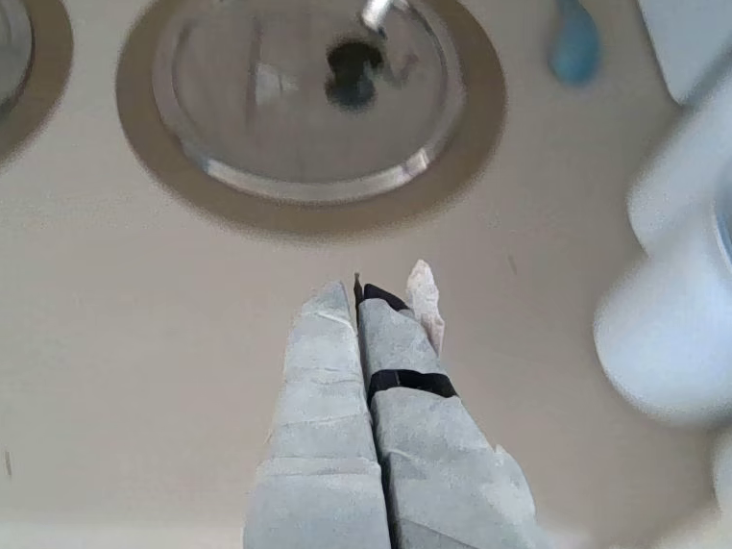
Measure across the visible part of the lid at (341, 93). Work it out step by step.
Real size ~ 24.4 cm
Edge pixels: (154, 93), (464, 93)
Size in pixels = 464 - 154 = 310 px
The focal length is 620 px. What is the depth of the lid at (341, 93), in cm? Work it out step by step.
Distance from the camera = focal length * real size / size in pixels = 620 * 24.4 / 310 = 48.8 cm
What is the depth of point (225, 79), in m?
0.49
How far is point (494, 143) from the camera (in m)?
0.48
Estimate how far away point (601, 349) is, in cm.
40.7
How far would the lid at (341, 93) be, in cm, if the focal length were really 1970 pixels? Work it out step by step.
Distance from the camera = focal length * real size / size in pixels = 1970 * 24.4 / 310 = 155.1 cm
